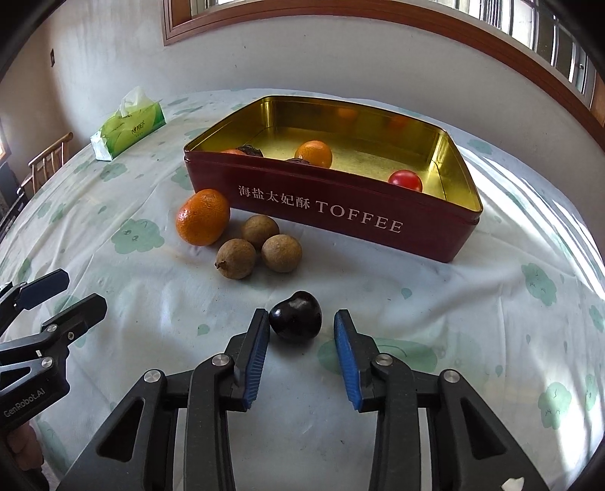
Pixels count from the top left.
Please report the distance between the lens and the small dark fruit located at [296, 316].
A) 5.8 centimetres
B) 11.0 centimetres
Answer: B)
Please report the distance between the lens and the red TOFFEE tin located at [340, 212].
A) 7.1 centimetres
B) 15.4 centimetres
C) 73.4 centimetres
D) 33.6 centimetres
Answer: B)
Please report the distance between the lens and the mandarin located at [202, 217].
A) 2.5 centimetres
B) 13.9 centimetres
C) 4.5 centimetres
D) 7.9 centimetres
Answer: B)
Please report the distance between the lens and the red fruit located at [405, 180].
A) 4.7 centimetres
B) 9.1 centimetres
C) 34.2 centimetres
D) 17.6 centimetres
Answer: D)
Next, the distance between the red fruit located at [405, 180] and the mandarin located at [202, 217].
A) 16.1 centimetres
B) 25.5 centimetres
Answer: A)
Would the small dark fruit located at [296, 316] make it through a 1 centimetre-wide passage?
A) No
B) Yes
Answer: A)
